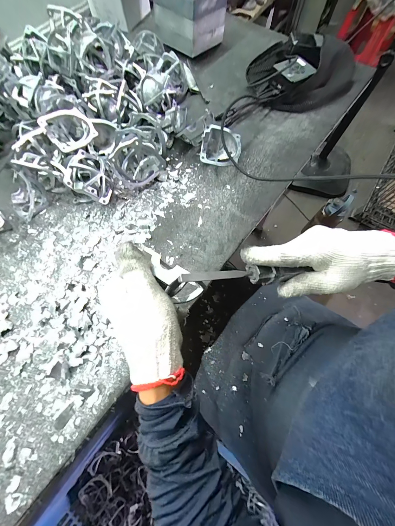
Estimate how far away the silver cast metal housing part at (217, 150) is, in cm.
44.0
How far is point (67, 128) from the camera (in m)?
0.38
